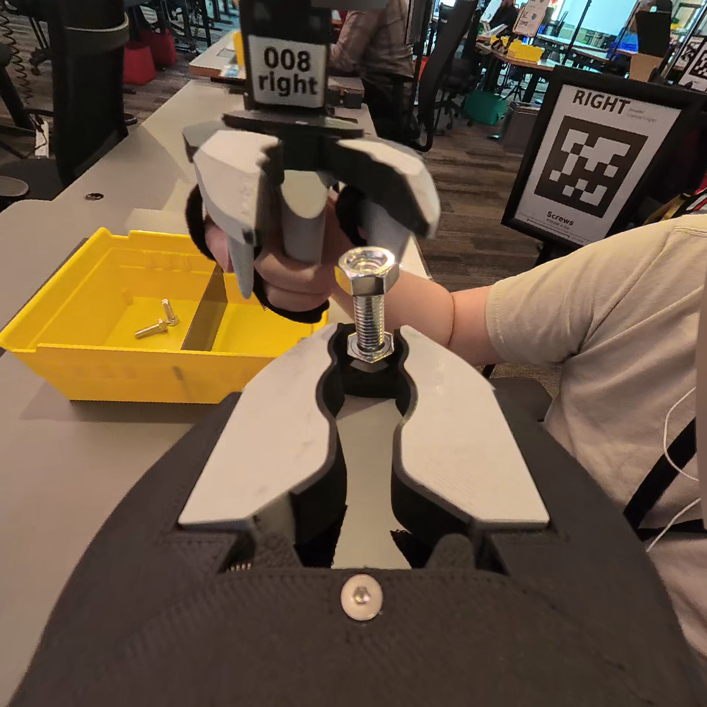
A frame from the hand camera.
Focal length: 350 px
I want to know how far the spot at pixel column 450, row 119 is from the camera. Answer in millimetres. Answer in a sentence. Along the camera's viewing axis, the spot at pixel column 450, row 119 is 4002 millimetres out.
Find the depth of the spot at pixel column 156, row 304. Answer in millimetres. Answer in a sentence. The estimated depth of the spot at pixel column 156, row 304 from the camera is 529 millimetres.
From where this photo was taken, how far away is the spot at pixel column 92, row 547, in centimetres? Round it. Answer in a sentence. In this image, the depth of the spot at pixel column 92, row 547 is roughly 6 centimetres.
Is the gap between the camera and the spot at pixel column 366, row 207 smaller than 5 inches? No.
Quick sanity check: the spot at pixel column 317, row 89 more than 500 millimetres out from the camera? No.
